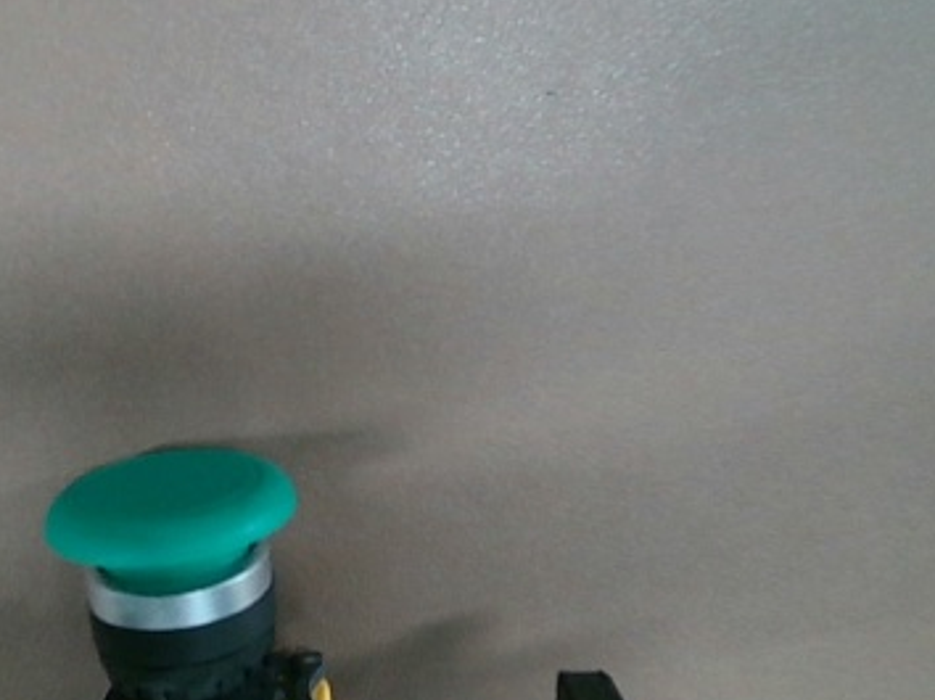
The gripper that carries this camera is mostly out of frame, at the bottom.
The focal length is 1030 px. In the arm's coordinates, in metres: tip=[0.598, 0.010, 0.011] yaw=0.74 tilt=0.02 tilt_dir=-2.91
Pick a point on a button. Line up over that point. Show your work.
Button: at (173, 511)
Where the gripper would land: (255, 693)
Offset right in the picture ≈ -0.012 m
Offset up in the picture ≈ 0.031 m
Picture right, in the arm's axes = (cos(yaw), sin(yaw)) = (cos(0.74), sin(0.74)) = (0.738, 0.674)
Picture up, in the arm's axes = (-sin(yaw), cos(yaw)) = (-0.674, 0.738)
Move = offset right * picture right + offset up * picture up = -0.012 * (0.738, 0.674) + 0.031 * (-0.674, 0.738) = (-0.030, 0.015) m
Goal = tip + move = (0.598, 0.010) + (-0.030, 0.015) = (0.568, 0.025) m
Distance to move = sqrt((-0.030)^2 + 0.015^2) = 0.034 m
Lined up before the move (within 0.02 m)? 0.034 >= 0.02, so no
